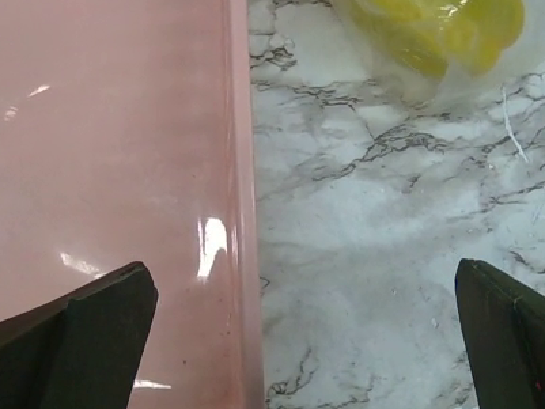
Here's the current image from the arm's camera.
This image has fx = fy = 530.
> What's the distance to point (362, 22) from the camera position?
About 25.3 centimetres
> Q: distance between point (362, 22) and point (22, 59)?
About 15.5 centimetres
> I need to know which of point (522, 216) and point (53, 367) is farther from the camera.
Point (522, 216)
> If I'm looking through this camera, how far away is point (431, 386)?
About 23.8 centimetres
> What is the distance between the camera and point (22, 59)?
About 24.7 centimetres
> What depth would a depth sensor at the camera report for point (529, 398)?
About 9.3 centimetres
